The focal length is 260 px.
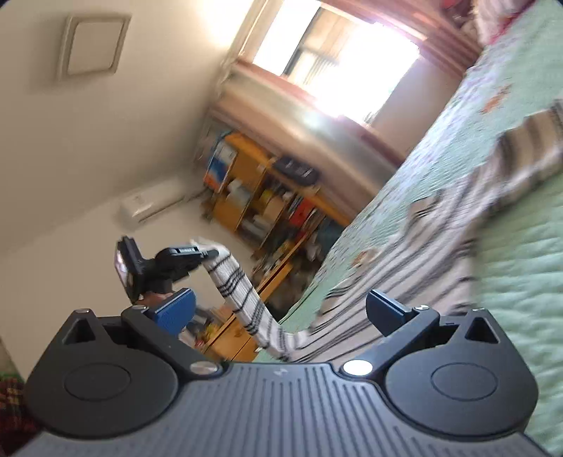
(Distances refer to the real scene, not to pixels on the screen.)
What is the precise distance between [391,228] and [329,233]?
5.896ft

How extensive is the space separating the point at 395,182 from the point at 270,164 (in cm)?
146.4

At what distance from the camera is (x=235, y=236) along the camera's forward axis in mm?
2974

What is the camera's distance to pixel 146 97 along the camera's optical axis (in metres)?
1.872

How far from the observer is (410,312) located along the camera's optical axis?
8.8 centimetres

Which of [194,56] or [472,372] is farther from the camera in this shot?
[194,56]

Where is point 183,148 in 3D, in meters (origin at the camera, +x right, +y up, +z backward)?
(-1.178, 0.953, -2.873)

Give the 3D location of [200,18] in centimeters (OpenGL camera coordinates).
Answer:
(-70.8, 181.4, -163.9)

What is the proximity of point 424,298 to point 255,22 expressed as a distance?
300.9 centimetres

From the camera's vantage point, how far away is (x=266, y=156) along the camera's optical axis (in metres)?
2.538

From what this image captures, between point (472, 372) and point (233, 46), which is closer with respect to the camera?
point (472, 372)

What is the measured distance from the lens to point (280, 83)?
233.4 centimetres

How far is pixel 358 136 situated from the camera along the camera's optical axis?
2211mm

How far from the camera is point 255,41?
233.5cm

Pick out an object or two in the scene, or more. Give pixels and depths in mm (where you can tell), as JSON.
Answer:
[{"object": "orange wooden bookshelf", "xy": [260, 190], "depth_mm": 2641}, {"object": "green quilted bed", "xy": [520, 281]}, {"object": "air conditioner", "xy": [147, 205], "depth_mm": 2465}, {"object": "bright window", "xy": [338, 66]}]

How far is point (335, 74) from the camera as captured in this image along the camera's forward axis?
8.728ft

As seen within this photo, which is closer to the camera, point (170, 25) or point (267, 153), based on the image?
point (170, 25)

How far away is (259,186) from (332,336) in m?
2.283
